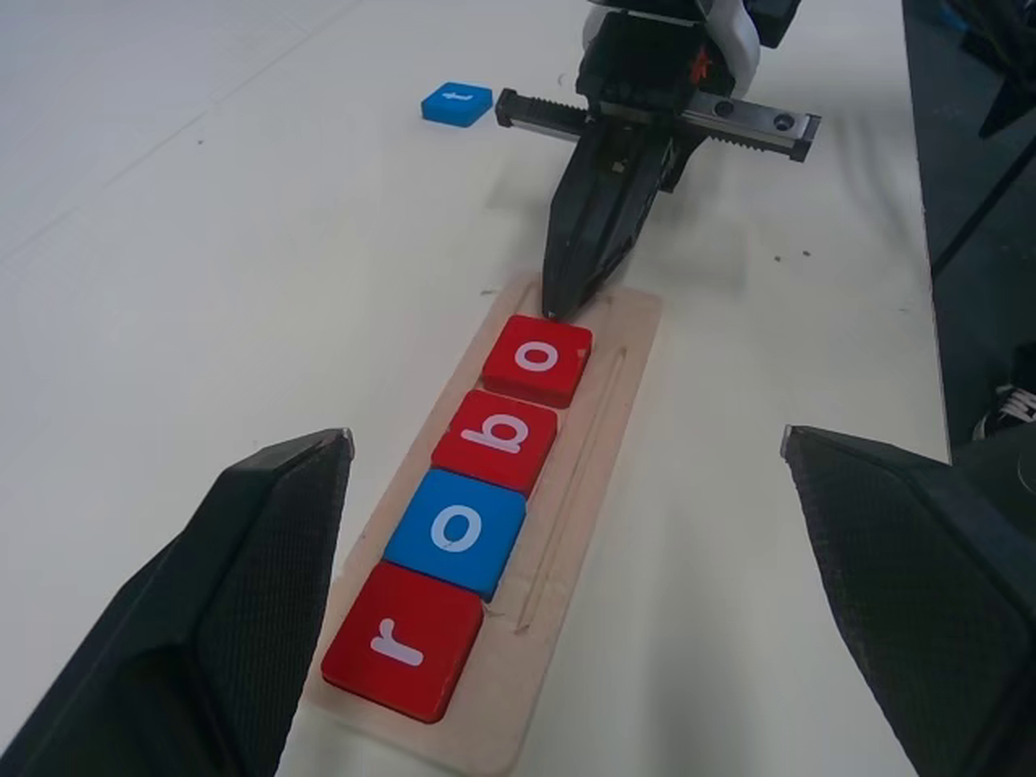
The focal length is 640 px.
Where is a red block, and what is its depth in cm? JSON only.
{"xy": [397, 654], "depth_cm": 15.0}
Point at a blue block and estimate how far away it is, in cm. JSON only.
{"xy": [458, 530], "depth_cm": 17.1}
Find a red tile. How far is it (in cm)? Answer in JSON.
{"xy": [497, 441], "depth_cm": 19.0}
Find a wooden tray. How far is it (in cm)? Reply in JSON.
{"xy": [476, 740], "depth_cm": 14.3}
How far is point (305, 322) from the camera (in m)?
0.244
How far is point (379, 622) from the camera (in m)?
0.156
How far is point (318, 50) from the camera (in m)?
0.431
